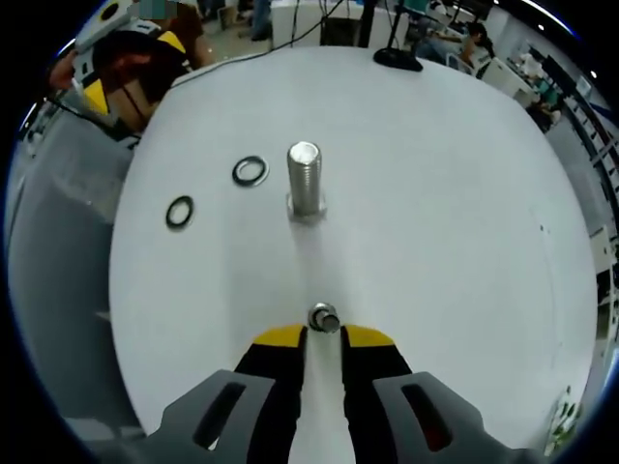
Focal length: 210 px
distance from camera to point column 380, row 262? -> 15.3 cm
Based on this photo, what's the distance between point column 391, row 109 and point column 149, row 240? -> 32.1 cm
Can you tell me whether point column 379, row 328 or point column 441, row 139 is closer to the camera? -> Point column 379, row 328
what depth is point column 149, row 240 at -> 15.3 cm
